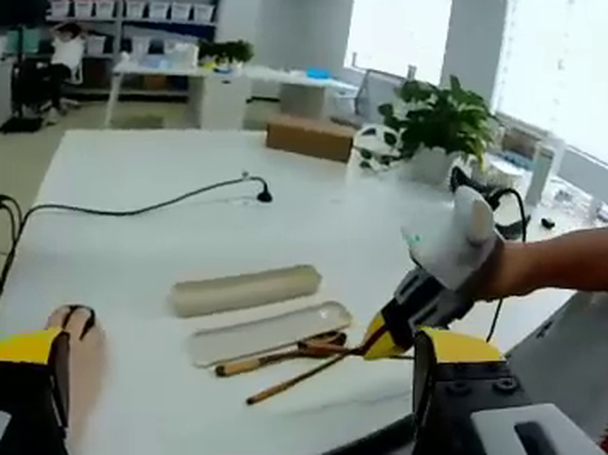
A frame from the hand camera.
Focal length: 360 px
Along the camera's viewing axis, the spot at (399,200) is 101.2 centimetres out.
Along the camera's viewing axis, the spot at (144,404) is 35.0 centimetres out.
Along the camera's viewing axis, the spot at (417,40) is 352.3 centimetres out.
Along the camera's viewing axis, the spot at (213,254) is 63.4 centimetres out.
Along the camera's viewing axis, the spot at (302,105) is 397.5 centimetres out.
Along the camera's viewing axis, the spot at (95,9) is 418.2 centimetres out.
